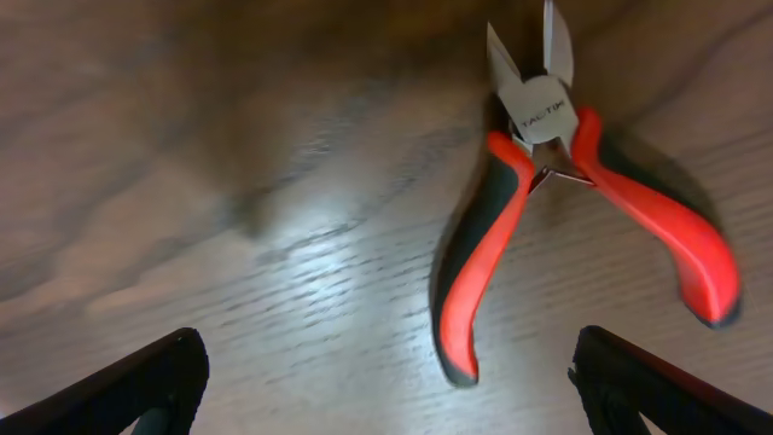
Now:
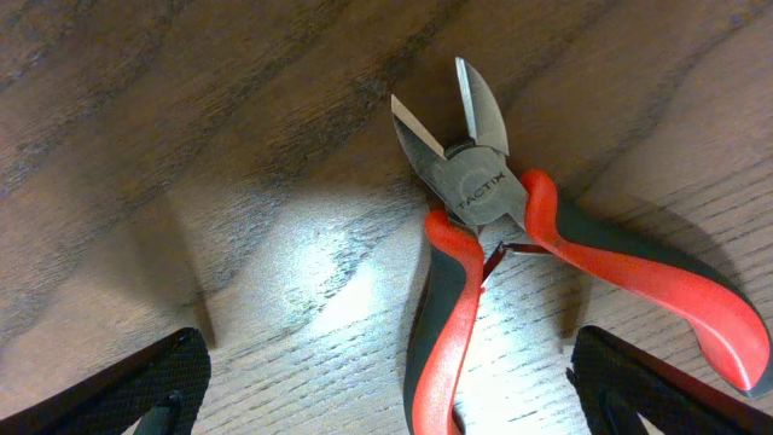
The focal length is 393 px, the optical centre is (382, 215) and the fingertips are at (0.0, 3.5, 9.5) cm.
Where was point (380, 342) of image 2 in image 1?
[420, 250]
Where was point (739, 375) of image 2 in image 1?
[709, 308]
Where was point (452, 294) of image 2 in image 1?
[501, 201]
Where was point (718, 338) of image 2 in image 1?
[702, 275]
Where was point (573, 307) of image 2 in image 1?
[586, 240]
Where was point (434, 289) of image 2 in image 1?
[485, 197]
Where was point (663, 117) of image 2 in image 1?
[690, 84]
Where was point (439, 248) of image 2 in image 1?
[499, 156]
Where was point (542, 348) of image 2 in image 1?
[554, 275]
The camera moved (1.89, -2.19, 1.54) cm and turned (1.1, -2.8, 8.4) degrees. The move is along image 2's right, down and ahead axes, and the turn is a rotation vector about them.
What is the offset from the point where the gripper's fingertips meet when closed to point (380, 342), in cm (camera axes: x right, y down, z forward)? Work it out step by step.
In image 1: (420, 250)
Lens distortion: small
Without the rotation = (420, 250) rotated by (-1.1, 2.8, -8.4) degrees = (445, 250)
Parallax in y = 250 - 342 = -92 px
Pixels from centre = 250 - 215 = 35 px
Depth = (focal length * move down - pixels from centre * move ahead) / parallax = (393 * (-2.19) - 35 * 1.54) / (-92) = (-860.67 - 53.9) / (-92) = -914.57 / (-92) = 9.9 cm
Right of the camera = (x - centre x) * depth / focal length = (380 - 382) * 9.9 / 393 = -0.1 cm
Down from the camera = (y - centre y) * depth / focal length = (342 - 215) * 9.9 / 393 = 3.2 cm
From the fingertips = (right, down, depth) - fingertips = (-0.1, 3.2, 9.9) - (0.0, 3.5, 9.5) = (-0.1, -0.3, 0.4) cm
Between the fingers? maybe
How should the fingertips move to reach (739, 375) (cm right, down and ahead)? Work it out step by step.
In image 1: (709, 308)
Lens distortion: small
Without the rotation = (709, 308) rotated by (-1.1, 2.8, -8.4) degrees = (756, 268)
Parallax in y = 268 - 375 = -107 px
Pixels from centre = 268 - 215 = 53 px
Depth = (focal length * move down - pixels from centre * move ahead) / parallax = (393 * (-2.19) - 53 * 1.54) / (-107) = (-860.67 - 81.62) / (-107) = -942.29 / (-107) = 8.8 cm
Right of the camera = (x - centre x) * depth / focal length = (739 - 382) * 8.8 / 393 = 8.0 cm
Down from the camera = (y - centre y) * depth / focal length = (375 - 215) * 8.8 / 393 = 3.6 cm
From the fingertips = (right, down, depth) - fingertips = (8.0, 3.6, 8.8) - (0.0, 3.5, 9.5) = (8.0, 0.1, -0.7) cm
Between the fingers? no
